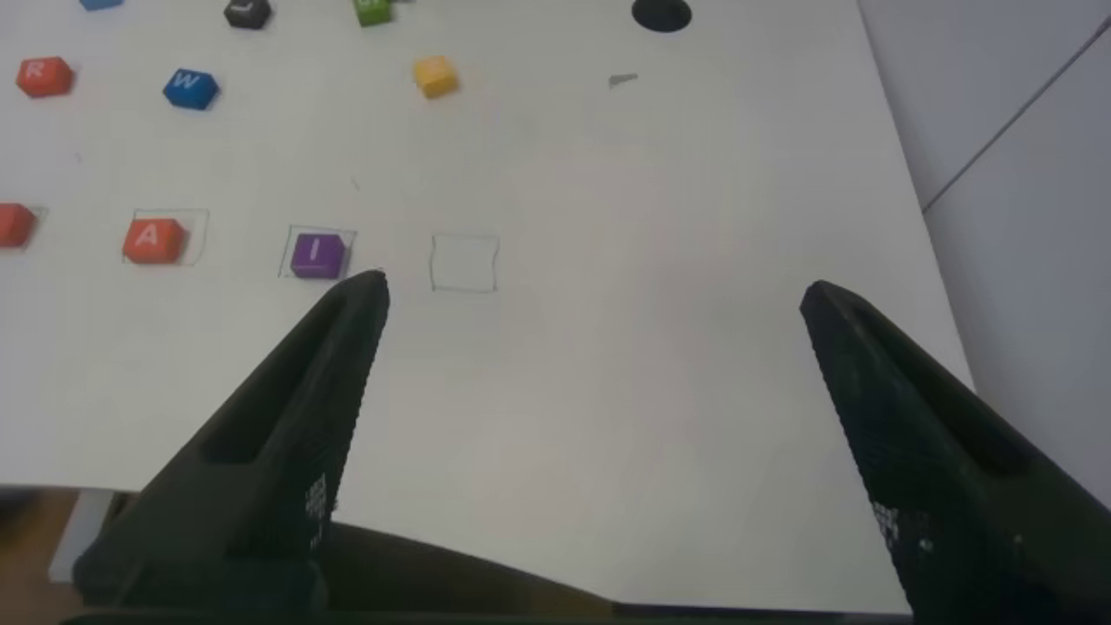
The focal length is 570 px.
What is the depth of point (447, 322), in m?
0.40
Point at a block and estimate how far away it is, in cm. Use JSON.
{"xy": [157, 235], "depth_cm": 40.5}
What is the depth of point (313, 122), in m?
0.48
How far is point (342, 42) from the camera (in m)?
0.52
